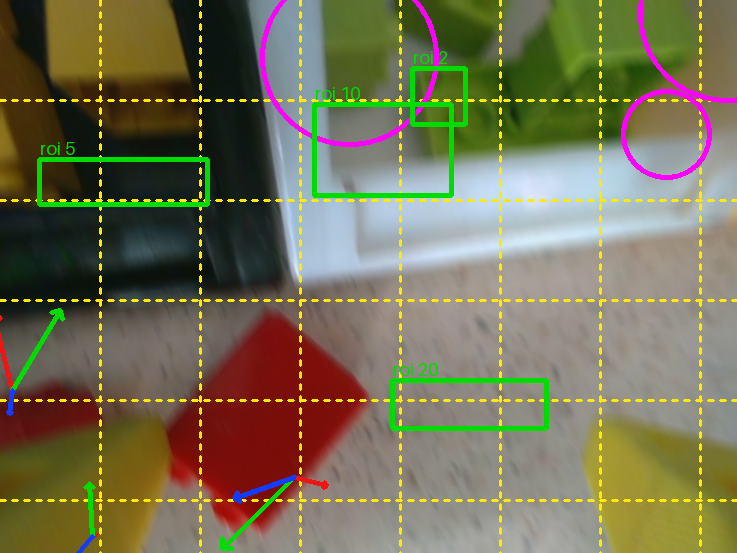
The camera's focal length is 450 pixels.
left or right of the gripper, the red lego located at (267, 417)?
Left.

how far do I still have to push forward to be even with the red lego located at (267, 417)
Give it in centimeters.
0.7 centimetres.

